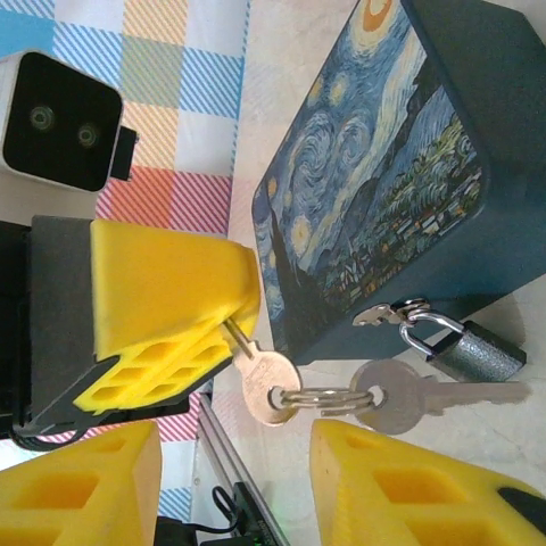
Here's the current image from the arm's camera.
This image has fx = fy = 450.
How far does the arm still need to advance before the fingertips are even with the small grey padlock at pixel (477, 354)? (in cm) No need to be exact. Reply in plain English.
Ignoring sideways offset, the small grey padlock at pixel (477, 354) is ahead of the fingertips along the tool axis by 9 centimetres.
Lateral offset direction of the small grey padlock at pixel (477, 354) relative to the TCP: left or right? Reply in plain English.
With the gripper as reference, the small grey padlock at pixel (477, 354) sits to the right.
How much farther forward along the tool axis is the silvery key at pixel (266, 388) than the fingertips? (in cm) No need to be exact. Reply in plain English.
The forward distance from the fingertips along the approach axis to the silvery key at pixel (266, 388) is 1 centimetre.
